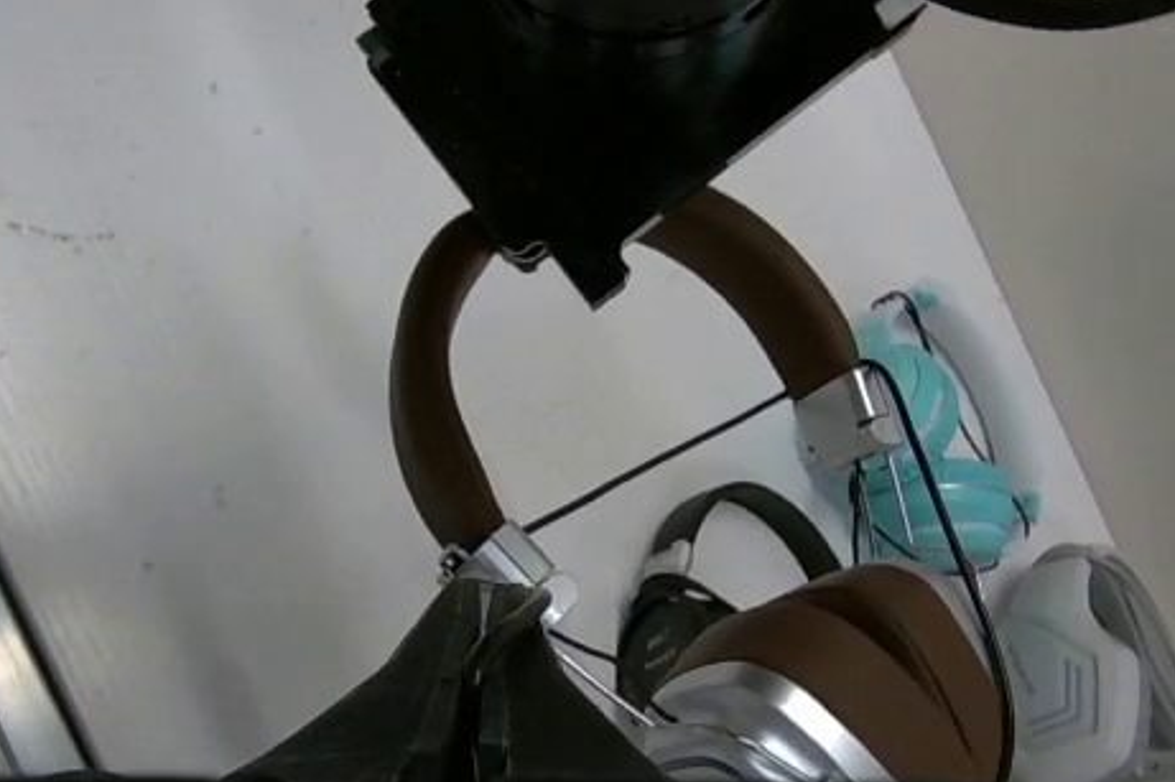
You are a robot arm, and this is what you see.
How far from the camera would you say the dark brown headband located at (714, 238) is? Tell me briefly.
297 mm or so.
For my lab report, what is the width of the silver joint located at (844, 419)? Tell me briefly.
28 mm
the depth at the silver joint located at (844, 419)? Answer in a sentence.
I'd estimate 310 mm.
